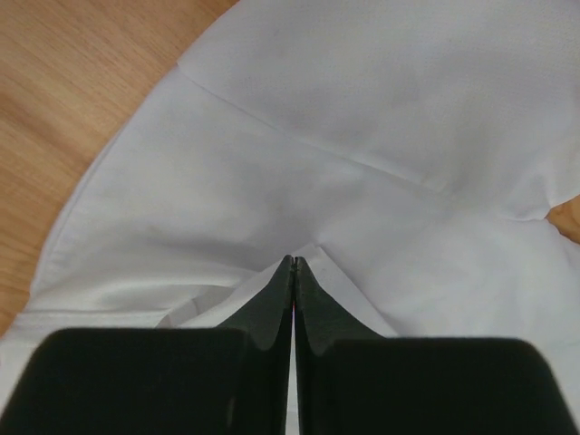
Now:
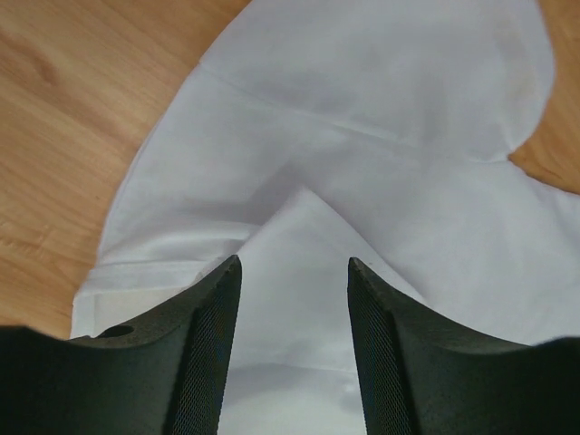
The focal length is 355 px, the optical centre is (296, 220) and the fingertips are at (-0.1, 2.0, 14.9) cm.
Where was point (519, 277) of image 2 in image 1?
[524, 335]
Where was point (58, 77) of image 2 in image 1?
out of view
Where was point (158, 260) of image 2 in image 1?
[106, 311]
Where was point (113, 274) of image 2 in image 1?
[48, 324]
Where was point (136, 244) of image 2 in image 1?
[79, 288]
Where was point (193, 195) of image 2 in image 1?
[162, 227]
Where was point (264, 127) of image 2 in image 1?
[258, 154]
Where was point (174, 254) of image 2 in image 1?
[129, 303]
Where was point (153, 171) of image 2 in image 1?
[109, 193]
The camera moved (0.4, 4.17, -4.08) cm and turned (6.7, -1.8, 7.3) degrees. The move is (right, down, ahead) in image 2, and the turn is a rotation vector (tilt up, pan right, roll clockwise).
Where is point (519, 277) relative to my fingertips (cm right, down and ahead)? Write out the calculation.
Same point in image 1: (524, 335)
Lens distortion: small
Corrected for the turn = (524, 335) rotated by (-6.7, 1.8, -7.3) degrees = (567, 353)
Parallax in y = 353 - 277 = 76 px
Pixels from centre = 353 - 220 = 133 px
Depth = (focal length × move down - pixels from centre × move ahead) / parallax = (355 × 4.17 - 133 × (-4.08)) / 76 = (1480.35 - (-542.64)) / 76 = 2022.99 / 76 = 26.6 cm
Right of the camera ≈ 17.0 cm
Down from the camera ≈ 4.4 cm
From the fingertips = (right, down, depth) - fingertips = (17.0, 4.4, 26.6) - (-0.1, 2.0, 14.9) = (17.1, 2.4, 11.7) cm
Between the fingers? no
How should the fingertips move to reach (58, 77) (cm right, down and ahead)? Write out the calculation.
Same point in image 1: out of view, so can't triangulate
Depth by eye ≈ 16.5 cm
Right of the camera = (x - centre x) × depth / focal length = (58 - 296) × 16.5 / 355 = -11.1 cm
Down from the camera = (y - centre y) × depth / focal length = (77 - 220) × 16.5 / 355 = -6.6 cm
From the fingertips = (right, down, depth) - fingertips = (-11.1, -6.6, 16.5) - (-0.1, 2.0, 14.9) = (-11.0, -8.6, 1.6) cm
Between the fingers? no
